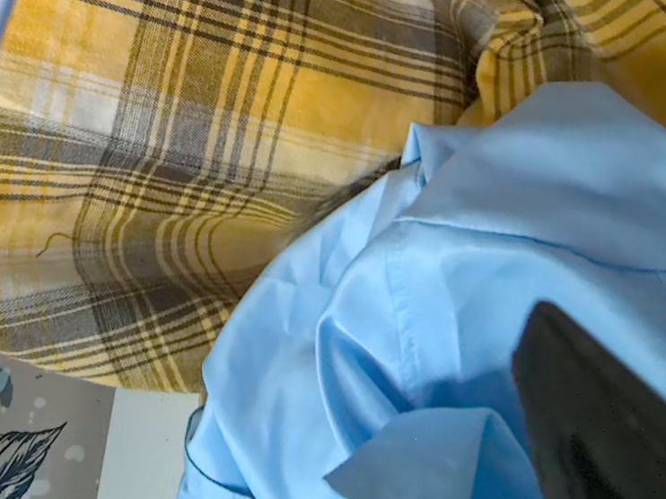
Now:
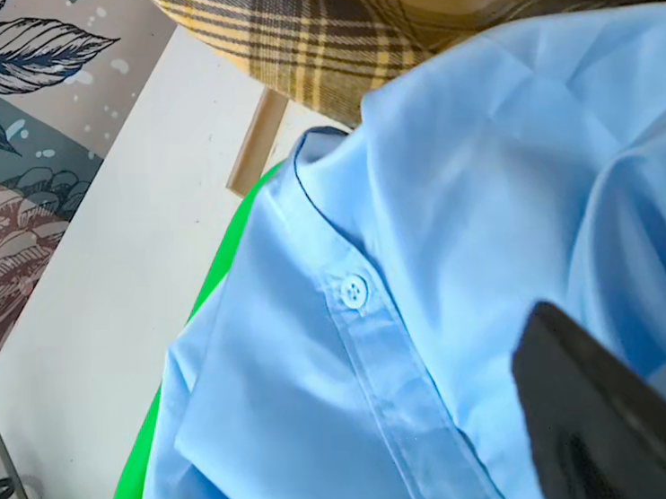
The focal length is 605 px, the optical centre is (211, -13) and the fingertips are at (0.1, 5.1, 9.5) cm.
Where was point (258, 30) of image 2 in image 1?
[111, 347]
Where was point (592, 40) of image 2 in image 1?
[319, 246]
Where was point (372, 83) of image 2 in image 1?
[209, 348]
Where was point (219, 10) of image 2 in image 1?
[77, 345]
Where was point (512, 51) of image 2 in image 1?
[280, 278]
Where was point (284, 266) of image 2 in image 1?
out of view
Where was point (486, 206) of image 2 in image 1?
[295, 403]
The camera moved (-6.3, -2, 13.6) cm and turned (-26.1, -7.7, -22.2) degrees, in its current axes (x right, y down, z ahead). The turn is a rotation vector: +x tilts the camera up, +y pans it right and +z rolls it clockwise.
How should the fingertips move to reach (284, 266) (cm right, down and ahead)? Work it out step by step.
Same point in image 1: out of view, so can't triangulate
Estimated depth: about 28.4 cm
Right of the camera: about 3.5 cm
Down from the camera: about 12.2 cm
From the fingertips = (right, down, depth) - fingertips = (3.5, 12.2, 28.4) - (0.1, 5.1, 9.5) = (3.4, 7.1, 18.9) cm
Would the fingertips close on that exact spot? no
